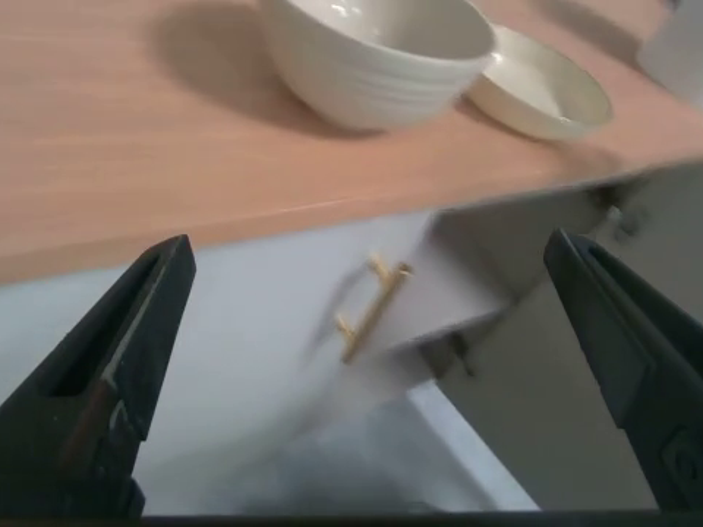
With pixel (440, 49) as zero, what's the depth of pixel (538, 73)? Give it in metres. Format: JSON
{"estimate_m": 0.136}
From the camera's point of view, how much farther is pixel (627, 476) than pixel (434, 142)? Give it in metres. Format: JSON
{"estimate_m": 0.437}
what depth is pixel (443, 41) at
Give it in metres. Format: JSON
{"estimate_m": 0.313}
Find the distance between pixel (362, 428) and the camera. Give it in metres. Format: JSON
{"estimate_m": 1.022}
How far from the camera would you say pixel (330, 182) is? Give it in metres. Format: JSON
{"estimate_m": 0.266}
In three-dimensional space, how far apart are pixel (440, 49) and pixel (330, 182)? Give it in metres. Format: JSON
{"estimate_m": 0.128}
